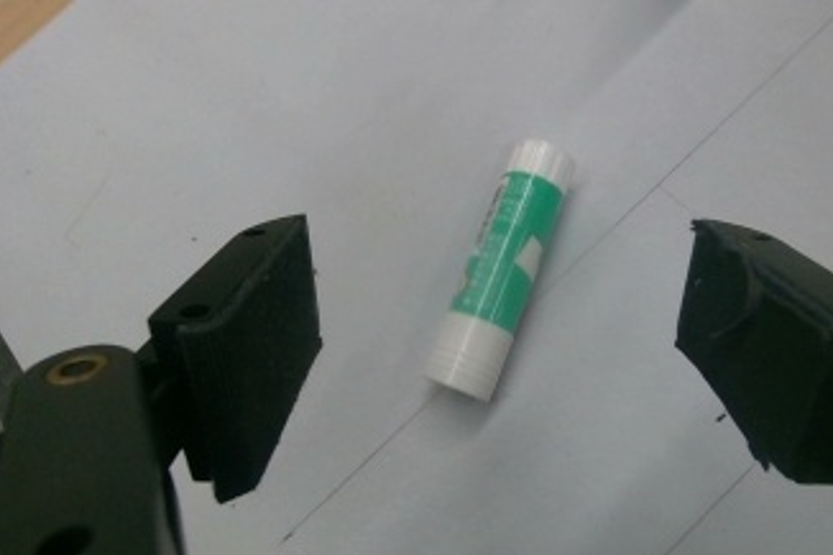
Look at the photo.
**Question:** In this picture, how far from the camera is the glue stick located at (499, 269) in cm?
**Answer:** The depth is 19.4 cm.

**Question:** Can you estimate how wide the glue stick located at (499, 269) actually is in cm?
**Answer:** That'd be about 2.4 cm.

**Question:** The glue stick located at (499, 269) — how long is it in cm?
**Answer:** Somewhere around 9.5 cm.

